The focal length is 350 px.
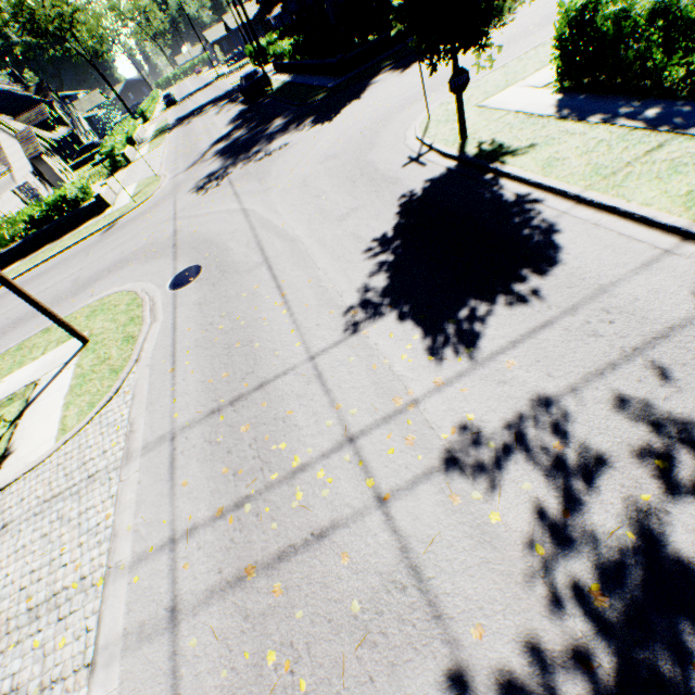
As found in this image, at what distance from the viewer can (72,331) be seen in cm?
904

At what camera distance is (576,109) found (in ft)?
26.1

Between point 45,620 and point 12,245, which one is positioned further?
point 12,245

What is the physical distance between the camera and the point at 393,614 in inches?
128

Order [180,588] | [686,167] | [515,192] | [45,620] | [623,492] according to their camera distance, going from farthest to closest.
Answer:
[515,192] > [686,167] > [45,620] > [180,588] > [623,492]

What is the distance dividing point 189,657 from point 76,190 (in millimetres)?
24197

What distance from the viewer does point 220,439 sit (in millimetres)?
5453

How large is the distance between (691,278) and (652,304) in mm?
624

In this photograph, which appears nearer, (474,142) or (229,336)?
(229,336)

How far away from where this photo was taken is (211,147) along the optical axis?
21.6 metres

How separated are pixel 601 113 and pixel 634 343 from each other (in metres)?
6.35

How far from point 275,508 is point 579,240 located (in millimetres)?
5978

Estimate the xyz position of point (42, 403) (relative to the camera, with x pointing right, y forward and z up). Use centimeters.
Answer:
(-712, 812, -131)

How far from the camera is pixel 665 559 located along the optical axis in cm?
284

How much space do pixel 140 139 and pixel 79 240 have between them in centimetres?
2842

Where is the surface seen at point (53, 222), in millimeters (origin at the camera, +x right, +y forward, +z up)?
(-16735, 19797, 7145)

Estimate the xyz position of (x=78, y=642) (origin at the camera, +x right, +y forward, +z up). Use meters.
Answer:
(-3.21, 4.15, -3.52)

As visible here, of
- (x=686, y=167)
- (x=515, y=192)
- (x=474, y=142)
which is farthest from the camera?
(x=474, y=142)

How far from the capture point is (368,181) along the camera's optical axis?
9758mm

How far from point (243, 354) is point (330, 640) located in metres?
4.66

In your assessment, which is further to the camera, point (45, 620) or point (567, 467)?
point (45, 620)

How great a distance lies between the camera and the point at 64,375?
28.4 ft

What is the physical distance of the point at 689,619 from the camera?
8.52ft
